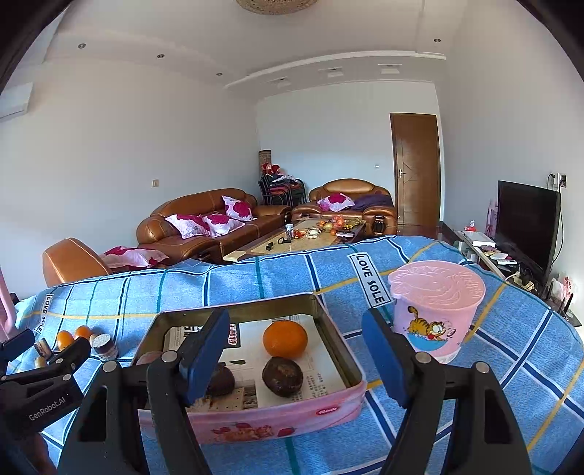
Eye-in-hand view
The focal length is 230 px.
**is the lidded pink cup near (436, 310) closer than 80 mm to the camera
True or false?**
False

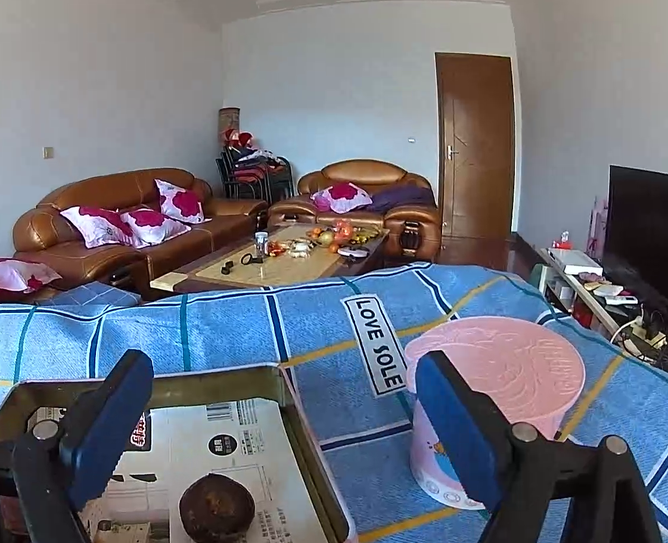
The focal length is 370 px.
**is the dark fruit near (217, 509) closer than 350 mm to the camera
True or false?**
True

